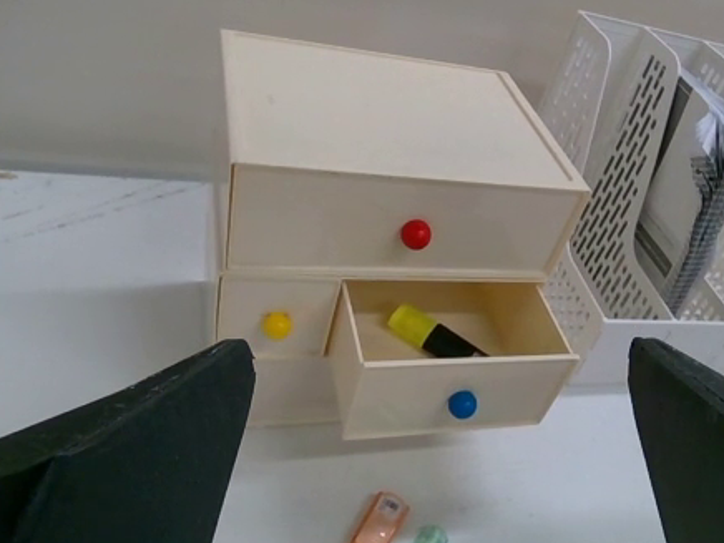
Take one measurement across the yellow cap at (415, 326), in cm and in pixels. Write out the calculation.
Real size ≈ 3.2 cm
Opposite edges: (394, 311), (427, 336)
Apparent size = sqrt((427 - 394)^2 + (336 - 311)^2) = 41 px
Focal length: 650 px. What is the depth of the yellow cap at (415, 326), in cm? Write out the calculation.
Depth = focal length * real size / apparent size = 650 * 3.2 / 41 = 50.7 cm
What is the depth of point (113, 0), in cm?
59.3
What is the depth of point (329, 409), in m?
0.512
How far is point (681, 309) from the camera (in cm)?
67.8
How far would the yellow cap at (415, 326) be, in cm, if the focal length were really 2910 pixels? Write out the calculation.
Depth = focal length * real size / apparent size = 2910 * 3.2 / 41 = 227.1 cm
